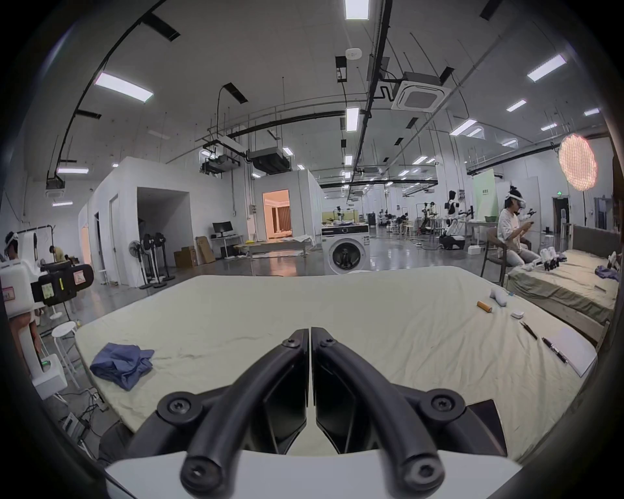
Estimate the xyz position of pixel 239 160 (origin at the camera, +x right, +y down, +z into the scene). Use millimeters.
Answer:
(-2883, -3527, 6437)

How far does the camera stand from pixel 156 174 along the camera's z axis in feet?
11.561

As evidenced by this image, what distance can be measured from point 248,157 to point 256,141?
1702 millimetres

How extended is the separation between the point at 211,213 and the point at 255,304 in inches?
245.87

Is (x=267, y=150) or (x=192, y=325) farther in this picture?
(x=267, y=150)

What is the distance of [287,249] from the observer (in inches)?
89.39

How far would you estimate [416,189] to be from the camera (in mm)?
7475

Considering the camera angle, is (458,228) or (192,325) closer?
(192,325)

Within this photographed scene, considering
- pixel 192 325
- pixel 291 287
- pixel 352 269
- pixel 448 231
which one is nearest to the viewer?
pixel 192 325

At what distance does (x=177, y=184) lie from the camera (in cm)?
436.6

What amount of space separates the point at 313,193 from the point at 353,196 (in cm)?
190.0

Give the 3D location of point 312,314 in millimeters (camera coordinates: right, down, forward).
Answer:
(2, 248, 680)

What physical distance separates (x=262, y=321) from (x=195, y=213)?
5.958m

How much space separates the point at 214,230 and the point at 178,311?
6069mm

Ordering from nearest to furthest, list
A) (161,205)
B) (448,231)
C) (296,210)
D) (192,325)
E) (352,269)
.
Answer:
1. (192,325)
2. (352,269)
3. (448,231)
4. (161,205)
5. (296,210)

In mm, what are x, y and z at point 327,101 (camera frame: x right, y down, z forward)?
(536, -5165, 5077)

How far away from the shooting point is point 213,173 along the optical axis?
625.5 centimetres

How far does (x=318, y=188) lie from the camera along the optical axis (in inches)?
325.53

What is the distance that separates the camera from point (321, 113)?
4.086m

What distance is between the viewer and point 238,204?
677.4 centimetres

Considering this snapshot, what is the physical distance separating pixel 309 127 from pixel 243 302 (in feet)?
28.012

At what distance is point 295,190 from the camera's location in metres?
7.177

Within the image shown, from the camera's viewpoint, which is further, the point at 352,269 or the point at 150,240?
the point at 150,240
